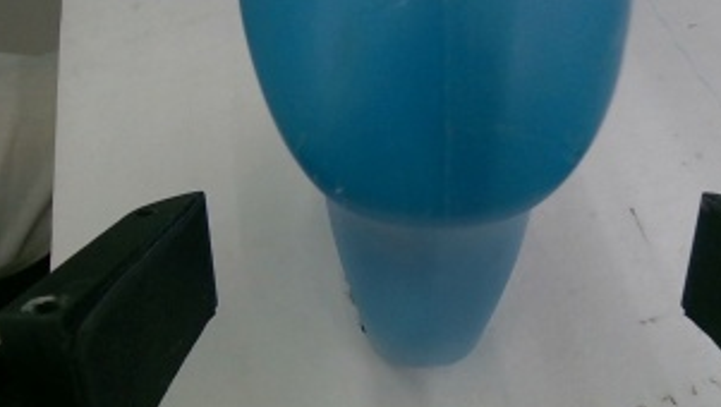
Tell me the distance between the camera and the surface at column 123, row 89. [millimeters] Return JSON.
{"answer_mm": 262}

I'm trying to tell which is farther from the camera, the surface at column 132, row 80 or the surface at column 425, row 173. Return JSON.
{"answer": "surface at column 132, row 80"}

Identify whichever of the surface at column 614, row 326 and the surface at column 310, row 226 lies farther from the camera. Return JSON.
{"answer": "surface at column 310, row 226"}

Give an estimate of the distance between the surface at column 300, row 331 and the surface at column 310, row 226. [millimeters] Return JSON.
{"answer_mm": 43}

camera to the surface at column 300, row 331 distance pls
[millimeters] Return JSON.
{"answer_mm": 203}

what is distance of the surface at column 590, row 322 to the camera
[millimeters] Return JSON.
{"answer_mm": 193}

